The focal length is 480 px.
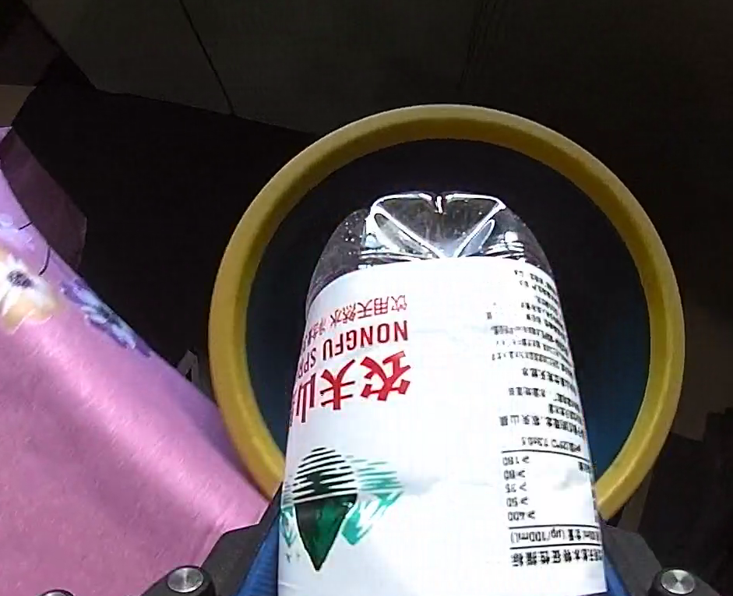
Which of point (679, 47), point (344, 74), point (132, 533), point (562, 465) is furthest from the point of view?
point (344, 74)

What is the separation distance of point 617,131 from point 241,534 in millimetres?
605

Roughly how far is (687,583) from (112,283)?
1.00 meters

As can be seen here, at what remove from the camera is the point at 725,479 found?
0.77 m

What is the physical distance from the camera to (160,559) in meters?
0.15

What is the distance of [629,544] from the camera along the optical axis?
0.08 meters

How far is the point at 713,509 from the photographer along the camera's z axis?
2.488ft

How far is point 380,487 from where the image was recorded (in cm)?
7.7

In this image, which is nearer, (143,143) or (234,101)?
(234,101)

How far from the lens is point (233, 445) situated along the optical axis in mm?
204

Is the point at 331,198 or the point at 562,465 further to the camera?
the point at 331,198

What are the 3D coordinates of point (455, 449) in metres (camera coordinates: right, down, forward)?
(0.015, 0.025, 0.077)

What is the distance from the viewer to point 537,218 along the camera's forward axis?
0.25 m

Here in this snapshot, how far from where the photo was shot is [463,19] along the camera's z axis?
46.0cm

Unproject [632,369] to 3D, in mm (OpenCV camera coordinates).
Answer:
(137, 34, 218)

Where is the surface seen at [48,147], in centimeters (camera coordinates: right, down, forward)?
(-79.6, -40.0, 96.2)

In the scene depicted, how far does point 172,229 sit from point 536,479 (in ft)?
3.09

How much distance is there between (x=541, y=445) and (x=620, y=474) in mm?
154

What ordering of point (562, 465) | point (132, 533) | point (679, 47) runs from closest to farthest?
point (562, 465) → point (132, 533) → point (679, 47)

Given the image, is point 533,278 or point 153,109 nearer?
point 533,278

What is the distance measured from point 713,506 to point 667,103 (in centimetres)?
85.6

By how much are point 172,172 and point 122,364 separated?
0.84 metres

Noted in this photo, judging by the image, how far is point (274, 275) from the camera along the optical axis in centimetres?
23.7
